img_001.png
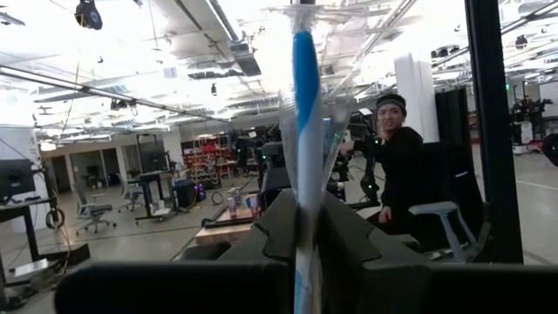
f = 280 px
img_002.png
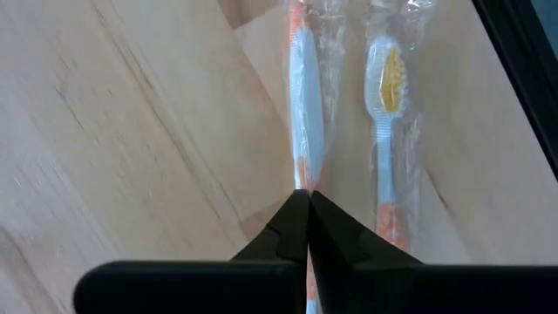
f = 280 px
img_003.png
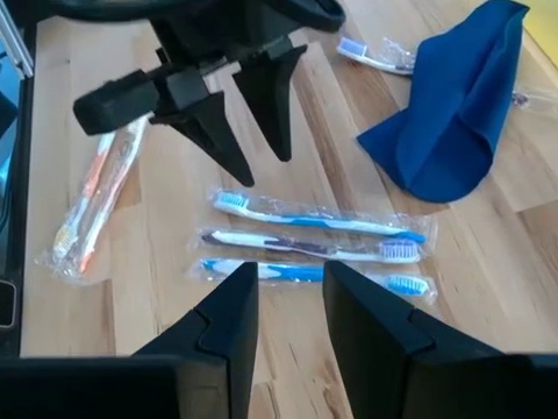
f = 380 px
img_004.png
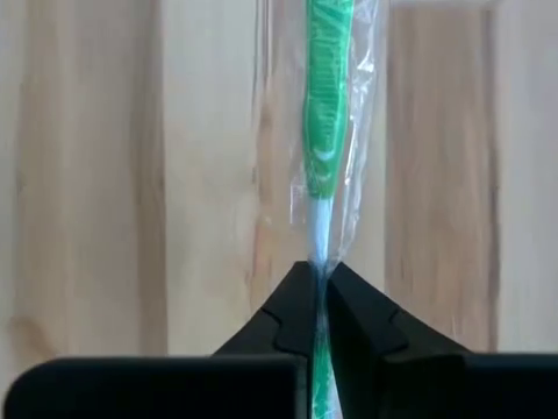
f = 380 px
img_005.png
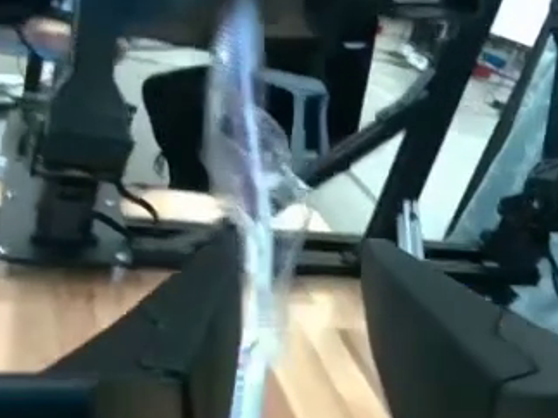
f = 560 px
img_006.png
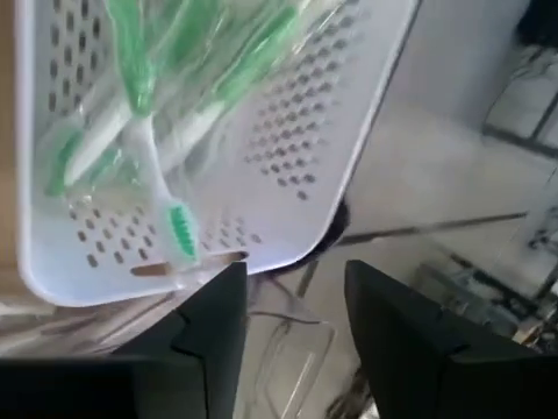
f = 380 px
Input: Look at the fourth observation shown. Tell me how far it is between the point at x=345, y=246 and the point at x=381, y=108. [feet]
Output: Roughly 0.2 feet.
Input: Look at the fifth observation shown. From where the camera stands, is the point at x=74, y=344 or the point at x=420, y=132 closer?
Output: The point at x=74, y=344 is in front.
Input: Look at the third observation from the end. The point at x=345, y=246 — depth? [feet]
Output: 0.5 feet, roughly.
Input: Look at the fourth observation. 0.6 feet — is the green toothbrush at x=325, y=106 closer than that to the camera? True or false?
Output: true
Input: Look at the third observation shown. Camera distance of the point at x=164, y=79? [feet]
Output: About 0.7 feet from the camera.
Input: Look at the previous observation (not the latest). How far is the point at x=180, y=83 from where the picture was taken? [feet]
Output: That's 6.8 feet.
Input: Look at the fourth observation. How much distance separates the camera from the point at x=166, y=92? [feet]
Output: Looks like 0.5 feet.
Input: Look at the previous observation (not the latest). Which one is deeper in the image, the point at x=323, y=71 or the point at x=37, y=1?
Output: The point at x=323, y=71 is further.
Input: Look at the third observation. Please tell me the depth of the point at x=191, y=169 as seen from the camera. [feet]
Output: Close to 1.2 feet.
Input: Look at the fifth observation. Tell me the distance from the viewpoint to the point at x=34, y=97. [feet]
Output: Depth: 8.9 feet.
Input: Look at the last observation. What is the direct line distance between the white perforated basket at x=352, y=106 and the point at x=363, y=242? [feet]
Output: approx 7.5 feet
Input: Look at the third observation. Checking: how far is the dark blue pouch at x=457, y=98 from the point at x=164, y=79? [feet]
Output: That's roughly 0.8 feet.
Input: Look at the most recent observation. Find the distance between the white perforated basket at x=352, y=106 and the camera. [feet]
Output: Somewhere near 0.6 feet.
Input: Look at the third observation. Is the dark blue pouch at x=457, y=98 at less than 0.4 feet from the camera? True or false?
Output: false
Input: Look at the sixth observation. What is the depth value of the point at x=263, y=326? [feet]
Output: Estimated at 1.0 feet.
